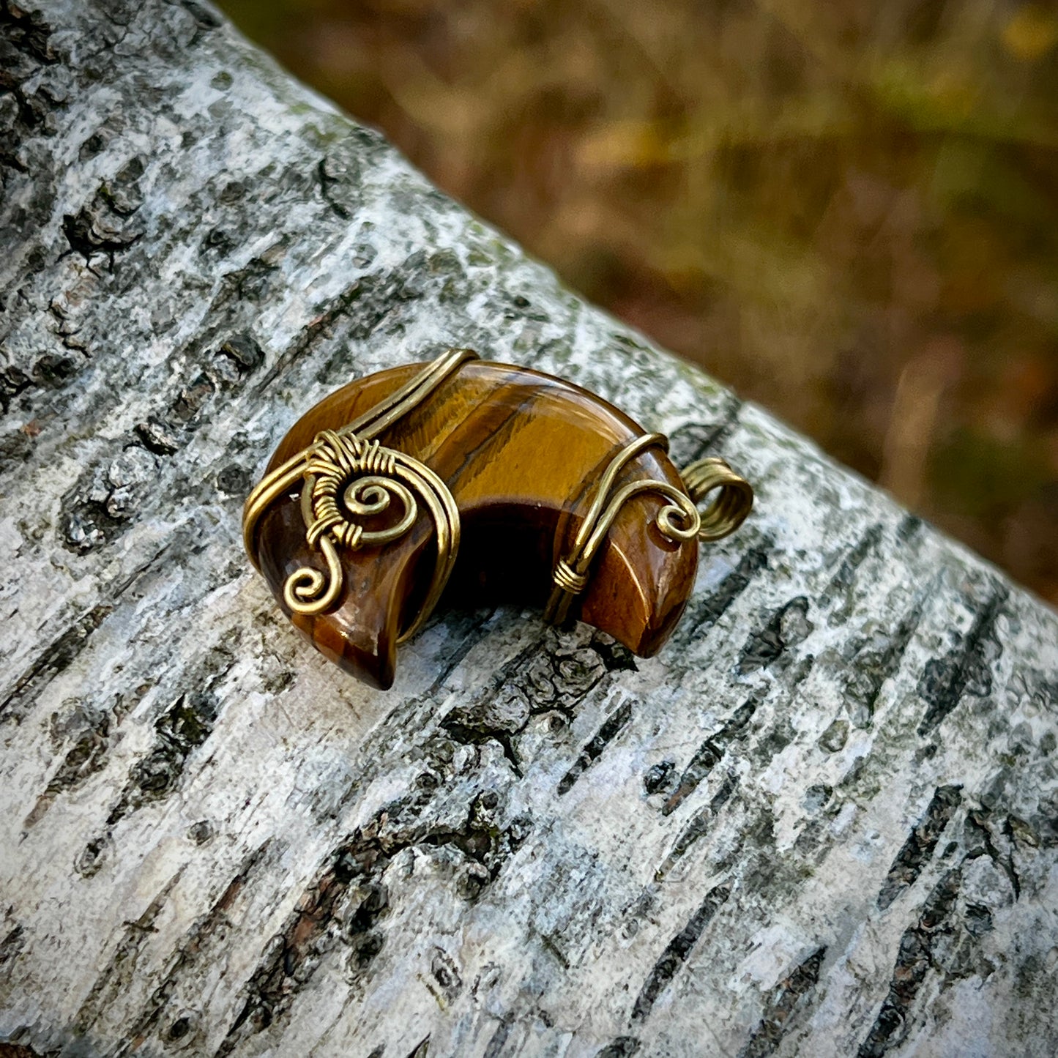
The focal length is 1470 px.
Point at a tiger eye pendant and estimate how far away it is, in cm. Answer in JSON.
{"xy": [476, 510], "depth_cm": 10.4}
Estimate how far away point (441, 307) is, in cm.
11.6
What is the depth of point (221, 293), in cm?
11.3
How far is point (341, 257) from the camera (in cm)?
11.5
